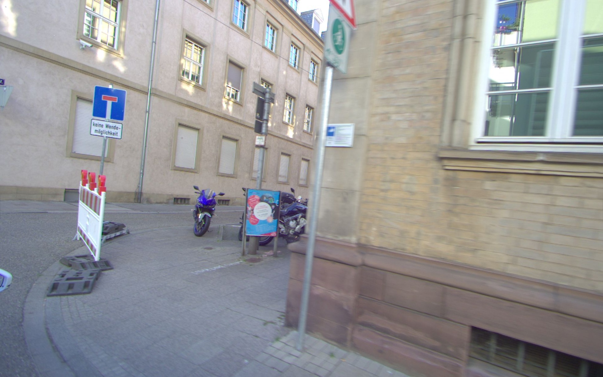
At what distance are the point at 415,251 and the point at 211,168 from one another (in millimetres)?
15761

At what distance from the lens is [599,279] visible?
2.03 m

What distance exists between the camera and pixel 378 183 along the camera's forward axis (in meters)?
2.85

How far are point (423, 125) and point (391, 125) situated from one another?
0.91ft

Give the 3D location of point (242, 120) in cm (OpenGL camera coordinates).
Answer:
(-367, 449, -1889)

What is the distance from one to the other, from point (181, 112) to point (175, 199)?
162 inches

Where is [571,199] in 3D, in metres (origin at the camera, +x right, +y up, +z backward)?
(1.84, -0.02, -2.13)

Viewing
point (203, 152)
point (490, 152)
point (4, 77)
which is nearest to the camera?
point (490, 152)

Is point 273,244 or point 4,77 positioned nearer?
point 273,244

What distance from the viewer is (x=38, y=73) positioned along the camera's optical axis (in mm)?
10561

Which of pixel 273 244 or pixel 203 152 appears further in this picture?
pixel 203 152

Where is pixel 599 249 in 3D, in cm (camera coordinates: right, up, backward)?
(194, -33, -203)

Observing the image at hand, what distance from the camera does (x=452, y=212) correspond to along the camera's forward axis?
2.51 meters

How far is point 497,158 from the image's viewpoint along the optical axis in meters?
2.30

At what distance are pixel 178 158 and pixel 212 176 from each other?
2.29 meters

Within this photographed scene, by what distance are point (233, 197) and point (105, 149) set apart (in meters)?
7.38

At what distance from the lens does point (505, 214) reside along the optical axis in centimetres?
233

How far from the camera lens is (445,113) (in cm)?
256

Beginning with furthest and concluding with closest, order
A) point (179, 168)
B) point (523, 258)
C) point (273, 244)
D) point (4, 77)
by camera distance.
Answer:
point (179, 168)
point (4, 77)
point (273, 244)
point (523, 258)

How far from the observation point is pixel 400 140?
9.00 ft

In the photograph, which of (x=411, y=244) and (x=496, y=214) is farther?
(x=411, y=244)

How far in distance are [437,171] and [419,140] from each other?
301 millimetres

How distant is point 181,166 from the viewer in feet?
51.4
